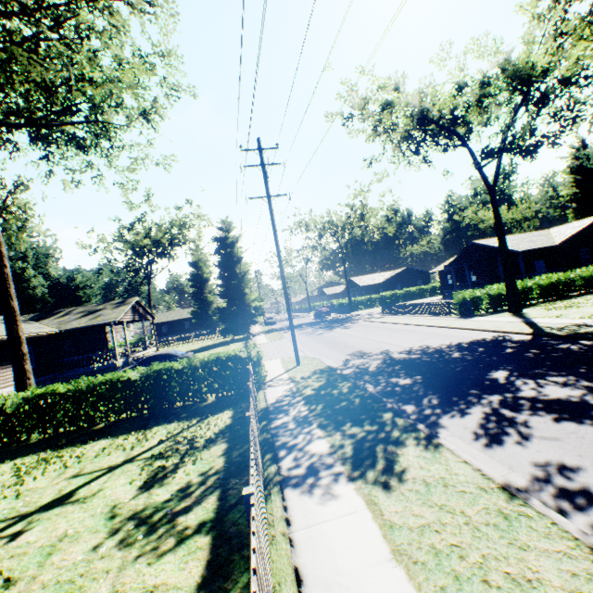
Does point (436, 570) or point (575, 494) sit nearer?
point (436, 570)

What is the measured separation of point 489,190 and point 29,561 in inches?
1046

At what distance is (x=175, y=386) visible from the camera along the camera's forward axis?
11.2 metres

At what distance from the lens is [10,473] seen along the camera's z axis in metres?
8.15

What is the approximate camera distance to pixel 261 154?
15359 millimetres

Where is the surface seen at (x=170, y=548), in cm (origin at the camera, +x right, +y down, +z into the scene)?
(-186, 371, 436)

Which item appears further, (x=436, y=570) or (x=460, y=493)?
(x=460, y=493)

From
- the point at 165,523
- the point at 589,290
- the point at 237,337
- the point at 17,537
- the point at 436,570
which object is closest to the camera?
the point at 436,570

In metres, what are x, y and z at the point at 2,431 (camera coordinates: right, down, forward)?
(-10.28, 4.71, 10.36)

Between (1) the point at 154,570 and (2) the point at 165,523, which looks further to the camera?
(2) the point at 165,523

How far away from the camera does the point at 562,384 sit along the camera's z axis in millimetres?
7586

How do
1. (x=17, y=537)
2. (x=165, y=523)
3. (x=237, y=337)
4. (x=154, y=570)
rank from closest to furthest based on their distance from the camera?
(x=154, y=570) → (x=165, y=523) → (x=17, y=537) → (x=237, y=337)

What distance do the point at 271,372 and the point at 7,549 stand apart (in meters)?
10.4

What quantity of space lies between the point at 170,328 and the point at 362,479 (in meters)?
70.0

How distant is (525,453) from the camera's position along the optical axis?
201 inches

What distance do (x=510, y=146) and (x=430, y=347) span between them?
47.4ft

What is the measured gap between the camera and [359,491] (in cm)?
472

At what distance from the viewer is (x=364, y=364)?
43.7 ft

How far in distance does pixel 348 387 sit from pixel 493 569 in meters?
6.95

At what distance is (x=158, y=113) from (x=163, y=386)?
16323 mm

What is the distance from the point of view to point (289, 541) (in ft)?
13.1

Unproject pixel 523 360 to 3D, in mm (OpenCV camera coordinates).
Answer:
(7593, 2158, 9938)

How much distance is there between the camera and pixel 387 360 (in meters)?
13.2
